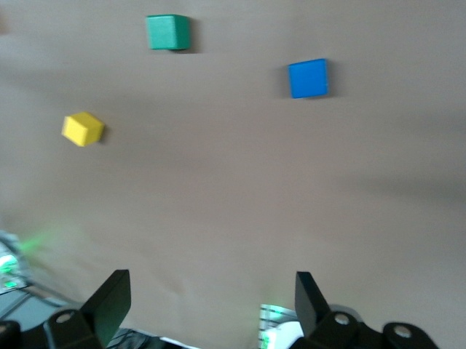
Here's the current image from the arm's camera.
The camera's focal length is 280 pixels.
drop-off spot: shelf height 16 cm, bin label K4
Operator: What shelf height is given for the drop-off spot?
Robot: 16 cm
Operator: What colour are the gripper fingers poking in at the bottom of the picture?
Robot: The gripper fingers are black.
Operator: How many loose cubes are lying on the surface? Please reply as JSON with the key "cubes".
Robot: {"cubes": 3}
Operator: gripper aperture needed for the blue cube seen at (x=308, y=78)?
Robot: around 0.056 meters
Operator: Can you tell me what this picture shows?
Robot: Yellow, green and blue cubes lie scattered on a plain greyish-beige surface, with black gripper fingers and some glowing green lights along the bottom edge.
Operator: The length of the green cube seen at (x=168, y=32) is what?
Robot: around 0.070 meters
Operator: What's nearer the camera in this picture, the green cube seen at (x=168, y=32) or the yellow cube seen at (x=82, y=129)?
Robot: the green cube
